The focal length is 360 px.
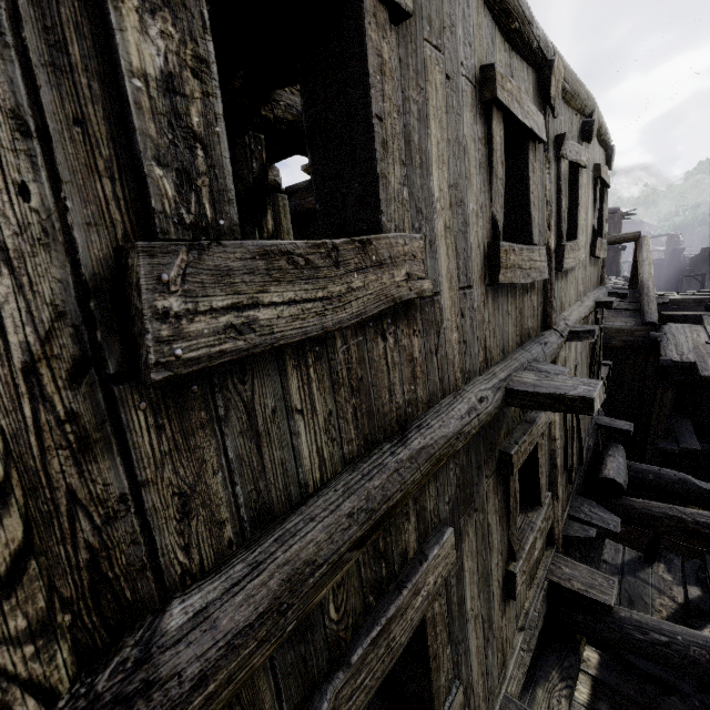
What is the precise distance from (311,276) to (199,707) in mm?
1126

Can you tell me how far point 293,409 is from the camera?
1.20 metres

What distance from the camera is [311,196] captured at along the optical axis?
28.7 ft

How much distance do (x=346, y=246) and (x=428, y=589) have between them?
1720 millimetres

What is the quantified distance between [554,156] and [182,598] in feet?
15.7

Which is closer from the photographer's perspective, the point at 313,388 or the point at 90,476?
the point at 90,476

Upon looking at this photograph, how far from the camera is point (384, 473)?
143 centimetres

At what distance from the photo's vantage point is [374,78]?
4.66ft

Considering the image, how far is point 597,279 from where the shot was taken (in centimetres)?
684

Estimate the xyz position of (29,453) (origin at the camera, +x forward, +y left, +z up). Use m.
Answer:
(0.69, 0.63, -0.19)

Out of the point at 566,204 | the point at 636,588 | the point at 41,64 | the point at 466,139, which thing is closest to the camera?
the point at 41,64

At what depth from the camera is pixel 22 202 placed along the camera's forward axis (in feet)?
2.21

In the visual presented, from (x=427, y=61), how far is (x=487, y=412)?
1.95m

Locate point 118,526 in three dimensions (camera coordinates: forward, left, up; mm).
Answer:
(811, 541, -391)

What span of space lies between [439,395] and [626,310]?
49.5ft

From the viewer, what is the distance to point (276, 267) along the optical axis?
1038 millimetres

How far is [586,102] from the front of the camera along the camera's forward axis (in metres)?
4.57

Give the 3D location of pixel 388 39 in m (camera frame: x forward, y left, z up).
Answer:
(1.48, -0.14, 1.32)

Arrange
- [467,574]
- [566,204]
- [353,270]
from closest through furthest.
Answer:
[353,270] < [467,574] < [566,204]

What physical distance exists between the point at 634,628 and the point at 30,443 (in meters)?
5.39

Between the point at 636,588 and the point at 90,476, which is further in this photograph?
the point at 636,588

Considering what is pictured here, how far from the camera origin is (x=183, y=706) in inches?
30.3

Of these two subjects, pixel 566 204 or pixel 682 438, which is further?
pixel 682 438
